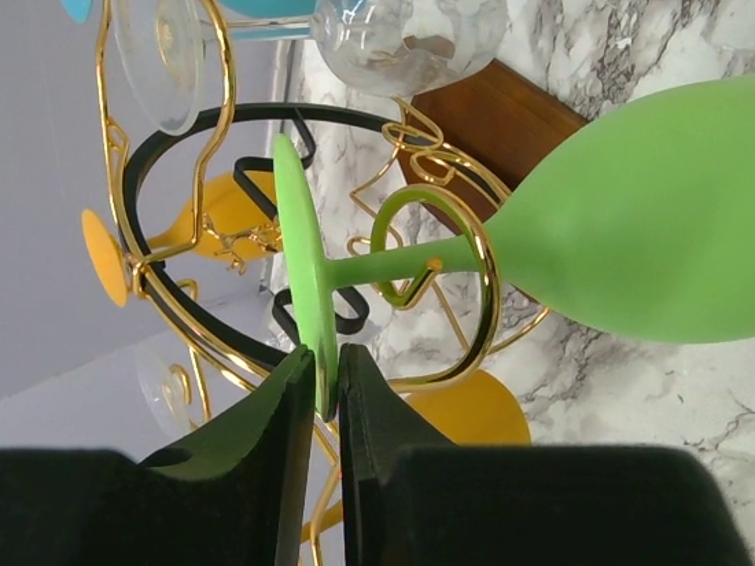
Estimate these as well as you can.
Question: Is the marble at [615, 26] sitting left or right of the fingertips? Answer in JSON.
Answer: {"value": "right"}

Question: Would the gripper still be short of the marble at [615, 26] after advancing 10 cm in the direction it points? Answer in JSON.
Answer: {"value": true}

